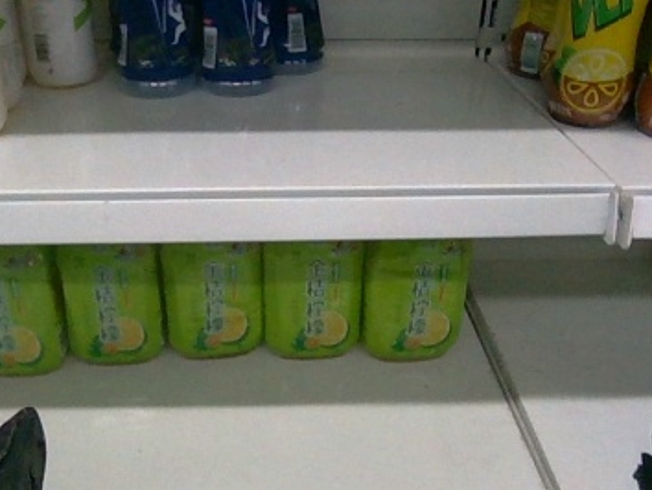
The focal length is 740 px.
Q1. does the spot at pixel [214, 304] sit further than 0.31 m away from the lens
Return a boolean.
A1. true

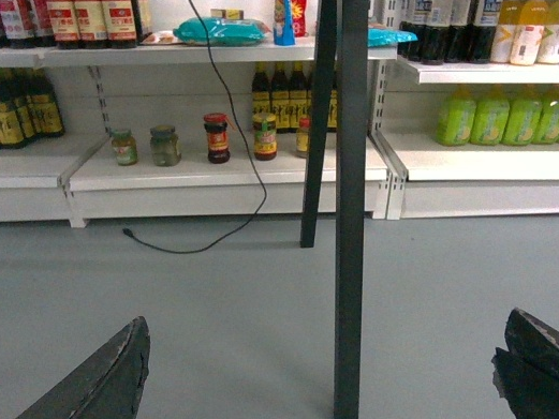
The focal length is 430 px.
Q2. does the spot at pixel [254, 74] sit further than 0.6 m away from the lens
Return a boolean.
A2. true

